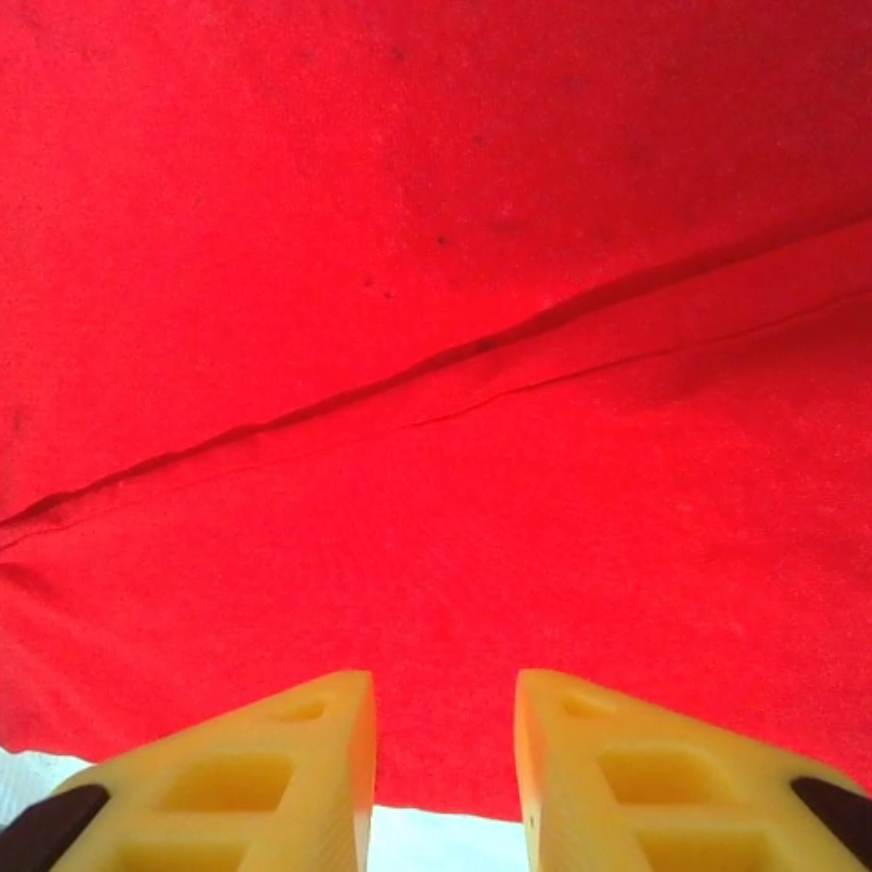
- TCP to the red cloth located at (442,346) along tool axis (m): 0.076
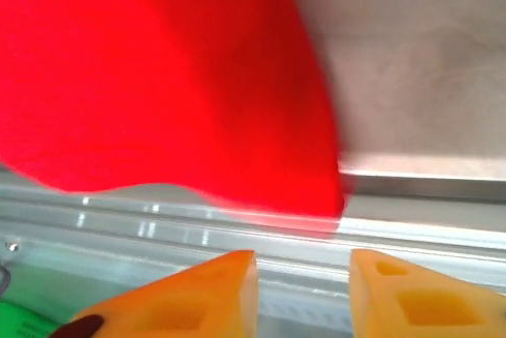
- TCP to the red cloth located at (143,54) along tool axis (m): 0.015
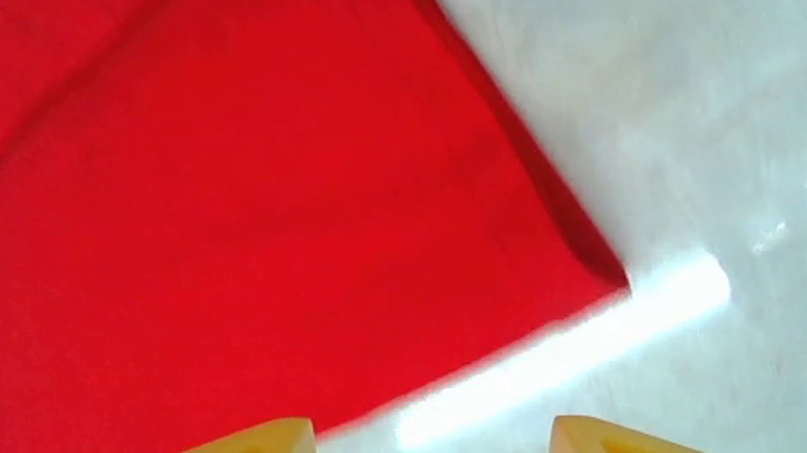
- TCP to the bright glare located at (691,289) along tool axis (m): 0.080
